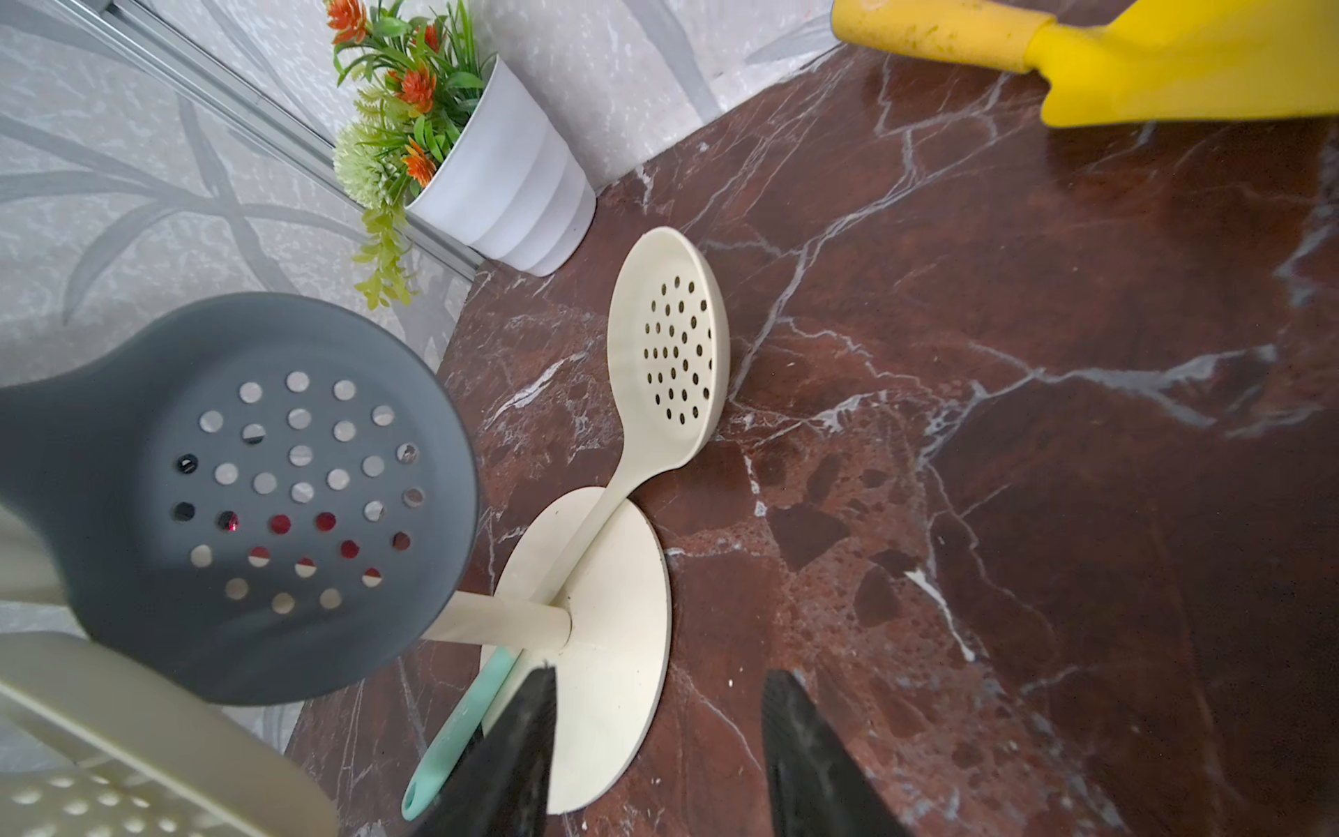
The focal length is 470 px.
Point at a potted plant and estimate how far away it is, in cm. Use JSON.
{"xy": [453, 152], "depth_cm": 31.7}
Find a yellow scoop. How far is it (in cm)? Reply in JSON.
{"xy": [1183, 59], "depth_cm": 14.3}
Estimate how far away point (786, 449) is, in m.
0.196
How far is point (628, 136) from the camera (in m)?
0.410
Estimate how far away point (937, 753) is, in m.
0.129
